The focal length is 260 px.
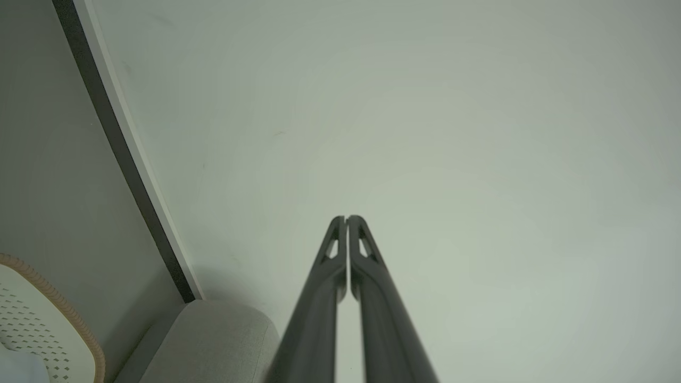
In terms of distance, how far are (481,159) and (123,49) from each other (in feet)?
2.465

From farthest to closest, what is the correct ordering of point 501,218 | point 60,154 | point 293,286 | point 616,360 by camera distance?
point 616,360 > point 293,286 > point 501,218 > point 60,154

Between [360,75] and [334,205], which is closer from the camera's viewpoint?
[360,75]

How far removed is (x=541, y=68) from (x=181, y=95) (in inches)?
27.50

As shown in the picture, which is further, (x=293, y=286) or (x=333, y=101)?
(x=293, y=286)

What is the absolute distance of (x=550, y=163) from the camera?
1.868ft

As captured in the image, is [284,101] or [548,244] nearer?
[284,101]

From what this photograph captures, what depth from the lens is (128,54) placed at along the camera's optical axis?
466 millimetres

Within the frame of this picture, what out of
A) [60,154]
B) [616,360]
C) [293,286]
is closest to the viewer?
[60,154]

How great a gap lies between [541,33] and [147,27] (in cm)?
70.6

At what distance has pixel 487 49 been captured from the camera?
460mm

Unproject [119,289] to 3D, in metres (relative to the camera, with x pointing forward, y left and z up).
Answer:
(0.584, 0.513, -0.201)

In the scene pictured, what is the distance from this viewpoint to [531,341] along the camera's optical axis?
3.017ft

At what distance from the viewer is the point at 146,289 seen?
0.671m

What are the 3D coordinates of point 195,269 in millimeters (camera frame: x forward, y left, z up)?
(766, 431, -200)

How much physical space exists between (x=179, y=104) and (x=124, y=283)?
1.448 feet

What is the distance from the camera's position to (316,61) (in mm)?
473

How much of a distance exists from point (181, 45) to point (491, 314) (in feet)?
3.600

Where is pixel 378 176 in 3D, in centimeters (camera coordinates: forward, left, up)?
(59.5, -8.7, 6.1)

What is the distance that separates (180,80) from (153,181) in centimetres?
25.6

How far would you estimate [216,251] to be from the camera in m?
0.726

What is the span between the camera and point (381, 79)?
488 millimetres

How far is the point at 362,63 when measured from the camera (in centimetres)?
47.4
